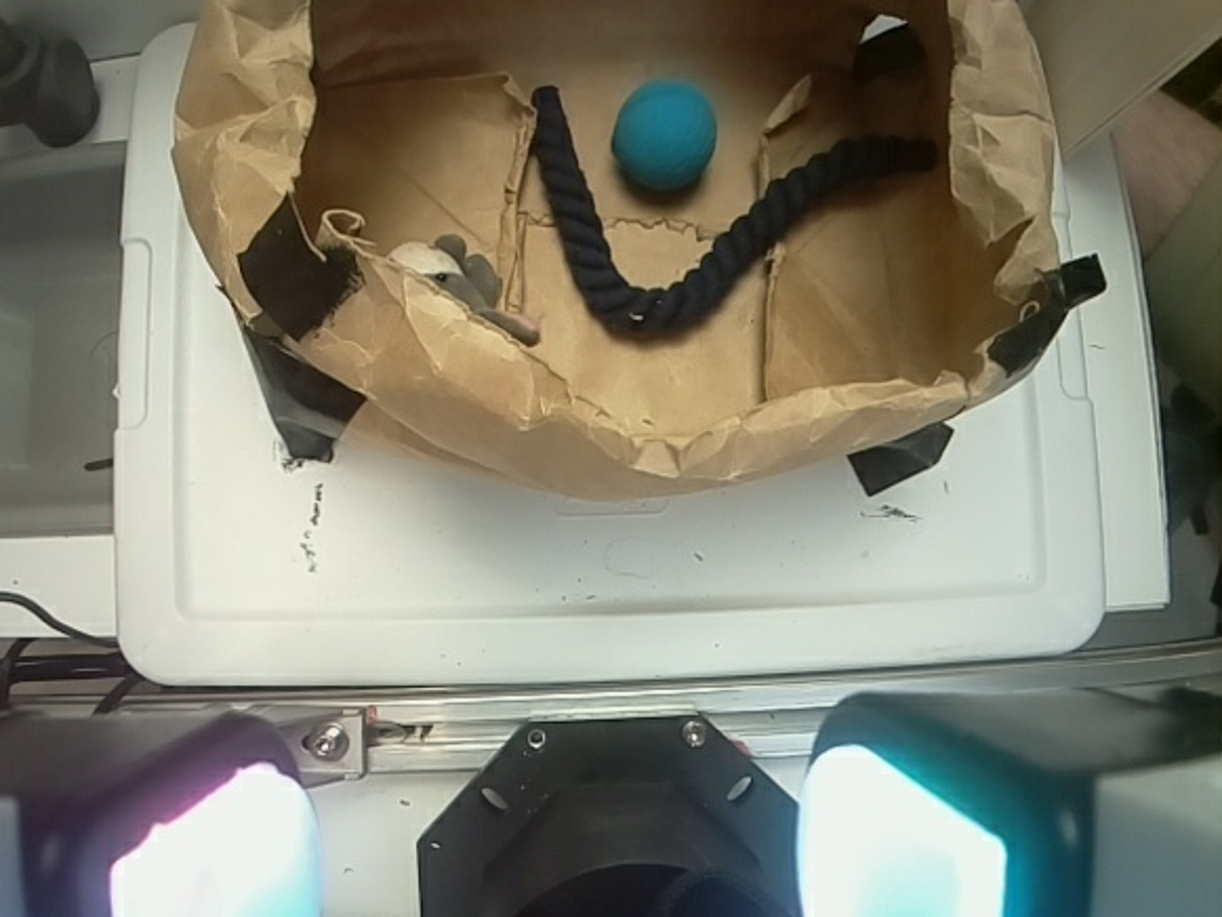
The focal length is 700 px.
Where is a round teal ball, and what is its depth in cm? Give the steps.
Position in the image: (667, 120)
Opposite edges: (664, 83), (664, 190)
Size in pixels = 190 - 83 = 107 px
Physical size ~ 3.9 cm
Distance = focal length * physical size / size in pixels = 700 * 3.9 / 107 = 25.5 cm
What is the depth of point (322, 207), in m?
0.291
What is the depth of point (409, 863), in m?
0.286
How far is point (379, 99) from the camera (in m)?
0.289
